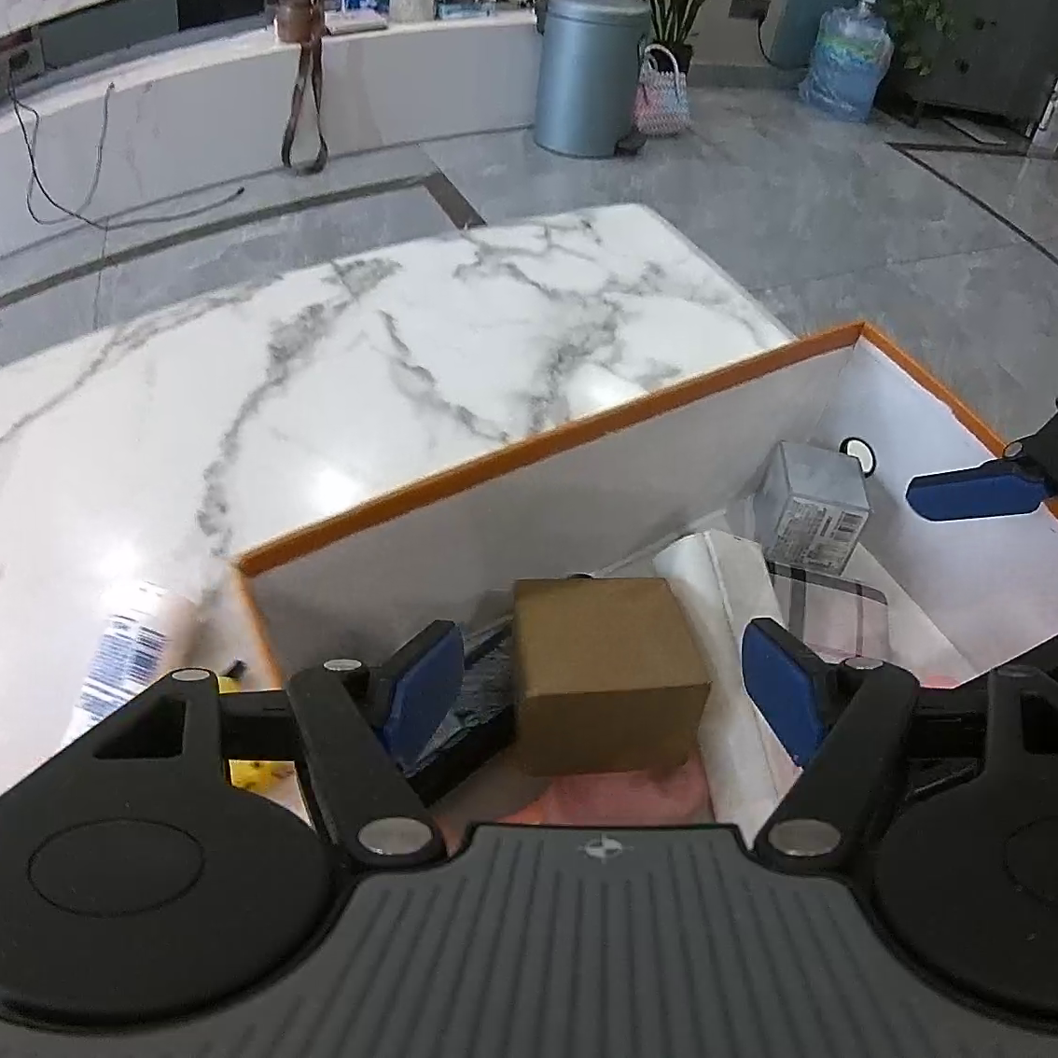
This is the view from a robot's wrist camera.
**Question:** Find the distance between the brown cardboard box and the camera. In centimeters, please. A rough figure will do. Digits only.
**Answer:** 21

**Question:** Set the gripper width for the brown cardboard box: how wide is it? In centimeters, please. A rough figure will do. Digits only.
**Answer:** 6

**Question:** Work out how far the labelled pack is from the camera's viewpoint. In centimeters, please. A rough figure will do. Digits only.
**Answer:** 24

**Question:** If I drew a straight line from the marble table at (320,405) to the labelled pack at (122,656), how long would it be? In centimeters, please. A rough figure will do. Digits only.
**Answer:** 19

